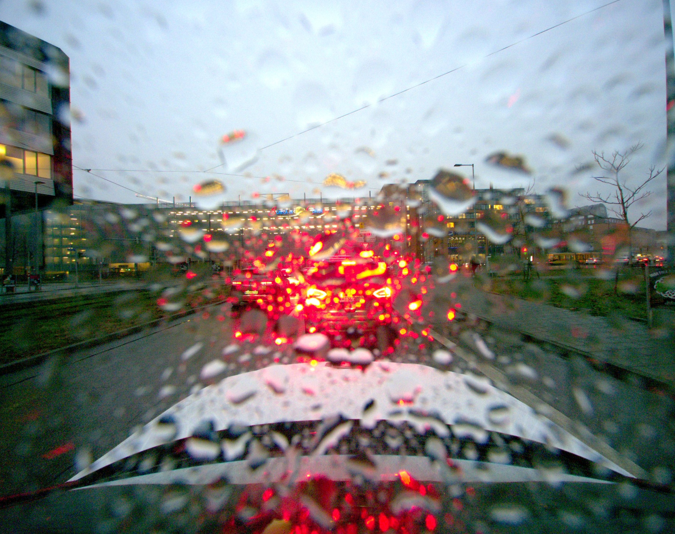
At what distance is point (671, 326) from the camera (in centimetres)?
497

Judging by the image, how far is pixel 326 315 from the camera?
15.5 ft

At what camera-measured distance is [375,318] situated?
480 cm

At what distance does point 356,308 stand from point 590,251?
85559 millimetres

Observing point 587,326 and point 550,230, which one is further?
point 550,230

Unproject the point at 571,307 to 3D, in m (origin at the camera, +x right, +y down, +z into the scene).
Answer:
(6.48, 1.15, 7.13)

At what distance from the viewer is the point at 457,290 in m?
12.5

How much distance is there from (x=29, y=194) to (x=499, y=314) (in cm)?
3637

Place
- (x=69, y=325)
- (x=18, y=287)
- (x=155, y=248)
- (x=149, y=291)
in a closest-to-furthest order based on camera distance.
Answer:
(x=69, y=325)
(x=149, y=291)
(x=18, y=287)
(x=155, y=248)

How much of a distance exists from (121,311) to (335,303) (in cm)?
866

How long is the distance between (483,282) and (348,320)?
14.5 meters

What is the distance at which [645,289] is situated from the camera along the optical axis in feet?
17.1

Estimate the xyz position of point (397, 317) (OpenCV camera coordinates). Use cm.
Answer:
(107, 99, 488)

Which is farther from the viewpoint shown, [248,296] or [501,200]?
[501,200]

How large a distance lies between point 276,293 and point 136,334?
15.5ft

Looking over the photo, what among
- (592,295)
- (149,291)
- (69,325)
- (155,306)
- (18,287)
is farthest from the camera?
(18,287)

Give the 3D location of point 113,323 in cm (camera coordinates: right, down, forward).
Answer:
(-605, 152, 669)

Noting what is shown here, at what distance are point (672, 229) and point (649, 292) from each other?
128cm

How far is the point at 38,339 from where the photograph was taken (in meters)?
5.14

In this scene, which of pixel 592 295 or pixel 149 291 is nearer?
pixel 592 295

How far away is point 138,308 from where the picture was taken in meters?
9.37

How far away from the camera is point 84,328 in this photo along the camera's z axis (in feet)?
20.5

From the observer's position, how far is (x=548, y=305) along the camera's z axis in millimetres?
7563
